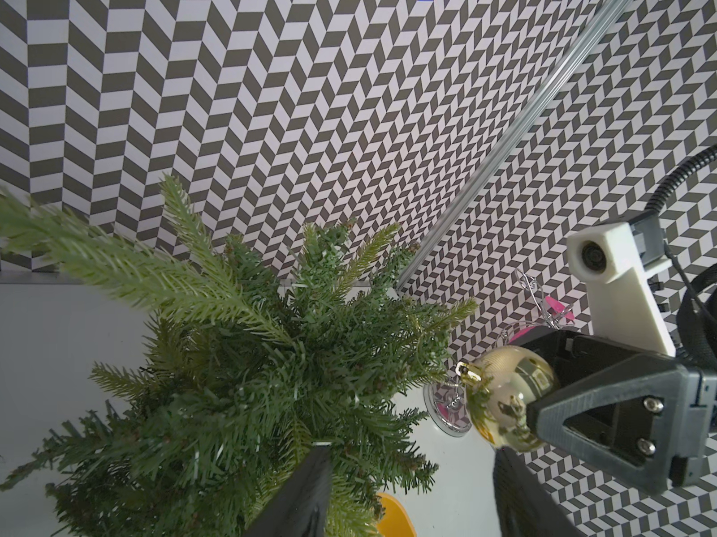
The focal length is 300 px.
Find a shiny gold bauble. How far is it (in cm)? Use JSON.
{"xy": [508, 377], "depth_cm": 17.1}
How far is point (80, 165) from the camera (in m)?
0.359
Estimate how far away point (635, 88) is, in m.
0.591
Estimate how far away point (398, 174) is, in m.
0.624
